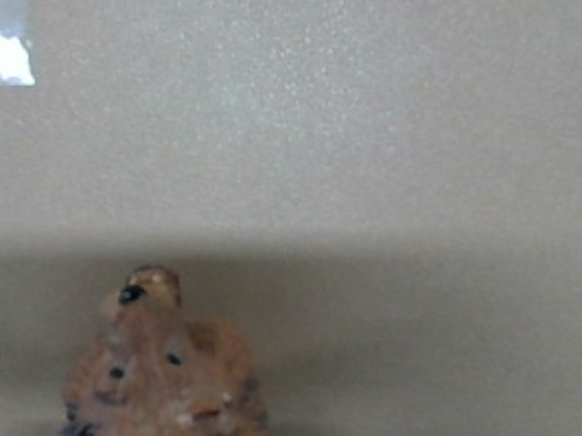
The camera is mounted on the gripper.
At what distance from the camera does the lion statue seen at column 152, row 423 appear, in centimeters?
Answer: approximately 11.4 cm
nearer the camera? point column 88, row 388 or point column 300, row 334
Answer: point column 88, row 388
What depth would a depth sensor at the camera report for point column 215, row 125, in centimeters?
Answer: approximately 18.2 cm
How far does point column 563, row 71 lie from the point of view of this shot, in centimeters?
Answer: approximately 18.8 cm
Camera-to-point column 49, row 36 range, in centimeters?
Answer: approximately 17.8 cm
